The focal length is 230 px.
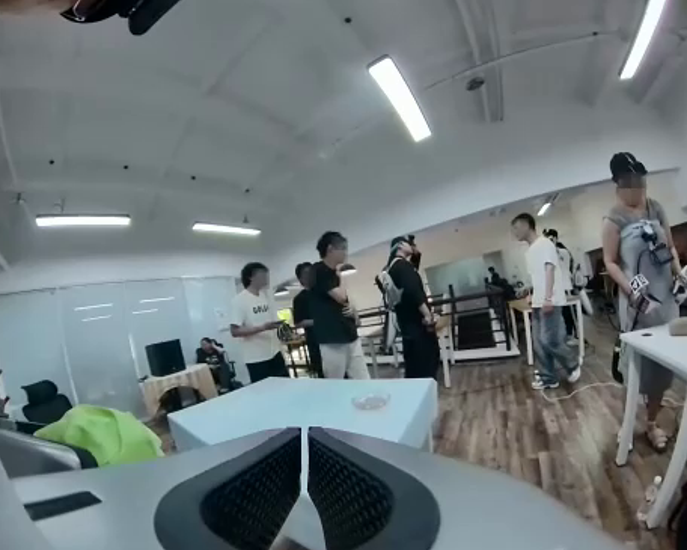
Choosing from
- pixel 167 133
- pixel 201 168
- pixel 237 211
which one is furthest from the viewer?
pixel 237 211

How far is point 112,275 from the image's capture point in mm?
2478

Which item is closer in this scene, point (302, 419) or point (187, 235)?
point (302, 419)

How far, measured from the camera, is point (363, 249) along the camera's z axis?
3.98m

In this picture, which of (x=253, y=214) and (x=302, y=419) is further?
(x=253, y=214)

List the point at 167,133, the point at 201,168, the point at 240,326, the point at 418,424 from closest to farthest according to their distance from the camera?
the point at 418,424 → the point at 240,326 → the point at 167,133 → the point at 201,168

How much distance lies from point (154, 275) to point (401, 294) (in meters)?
3.75

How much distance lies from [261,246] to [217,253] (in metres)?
1.09

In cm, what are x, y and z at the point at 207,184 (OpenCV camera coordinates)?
(-214.9, -155.0, 326.9)

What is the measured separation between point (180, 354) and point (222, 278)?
183.4cm

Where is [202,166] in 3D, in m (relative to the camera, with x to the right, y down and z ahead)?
(-1.988, -1.672, 2.883)

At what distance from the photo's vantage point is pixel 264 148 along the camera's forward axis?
3.07 m

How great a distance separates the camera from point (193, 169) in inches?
112.01

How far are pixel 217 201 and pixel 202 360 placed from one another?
8.959 feet

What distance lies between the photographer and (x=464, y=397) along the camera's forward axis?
2034 mm

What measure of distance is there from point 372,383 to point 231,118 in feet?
10.52

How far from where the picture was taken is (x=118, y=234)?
2.67 metres

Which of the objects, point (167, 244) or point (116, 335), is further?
point (167, 244)

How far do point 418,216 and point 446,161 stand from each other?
37.04 inches

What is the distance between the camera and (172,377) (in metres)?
2.17

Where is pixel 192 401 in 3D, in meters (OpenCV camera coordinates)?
(-2.282, 1.872, 2.635)

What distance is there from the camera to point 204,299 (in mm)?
3614

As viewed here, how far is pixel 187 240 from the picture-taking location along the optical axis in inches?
142.45
